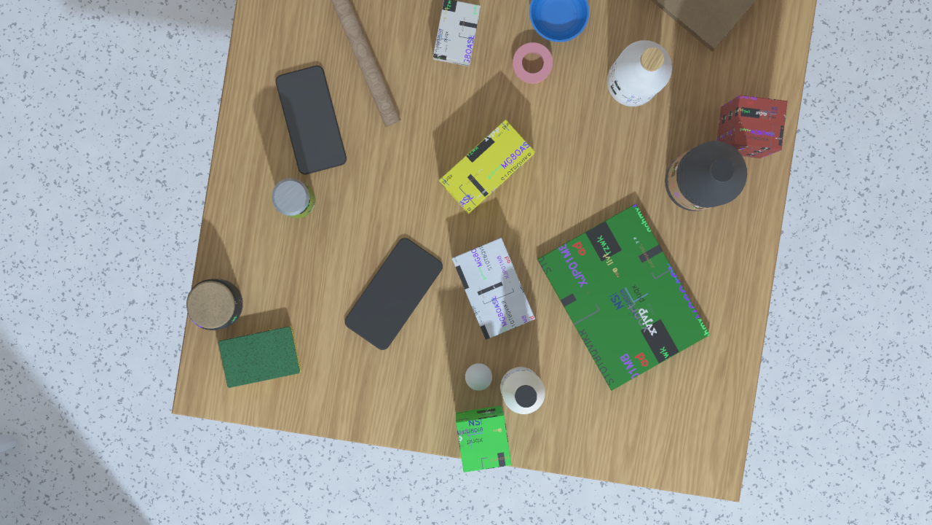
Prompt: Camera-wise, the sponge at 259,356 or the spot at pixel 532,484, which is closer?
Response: sponge at 259,356

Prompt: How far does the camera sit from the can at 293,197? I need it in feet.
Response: 9.3

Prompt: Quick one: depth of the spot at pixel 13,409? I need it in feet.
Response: 12.8

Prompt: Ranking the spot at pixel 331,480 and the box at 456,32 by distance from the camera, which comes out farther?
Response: spot at pixel 331,480

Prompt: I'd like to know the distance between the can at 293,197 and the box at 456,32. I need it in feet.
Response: 1.1

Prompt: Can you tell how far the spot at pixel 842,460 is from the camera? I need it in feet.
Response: 12.8

